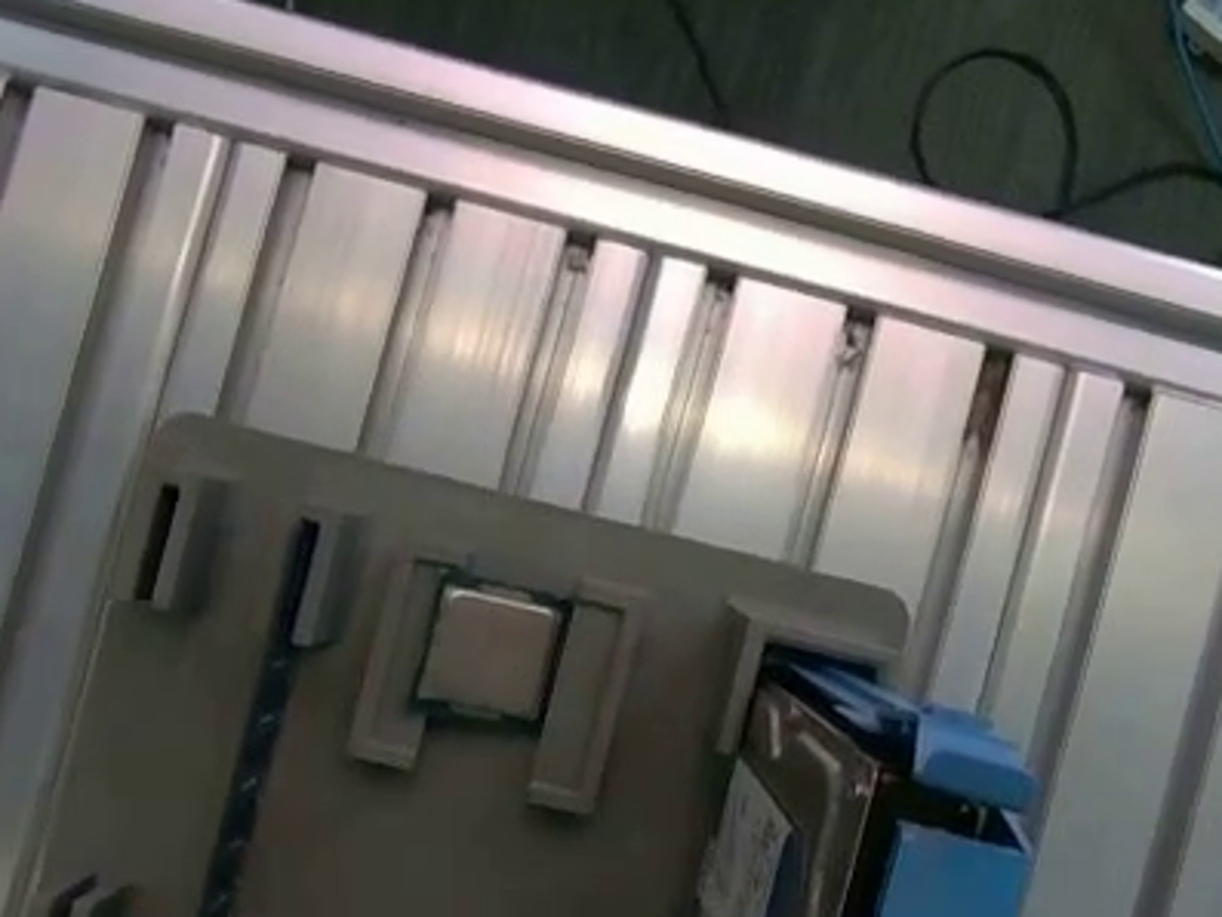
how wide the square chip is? 3.1 centimeters
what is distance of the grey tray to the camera 32.1 centimeters
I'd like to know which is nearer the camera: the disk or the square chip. the disk
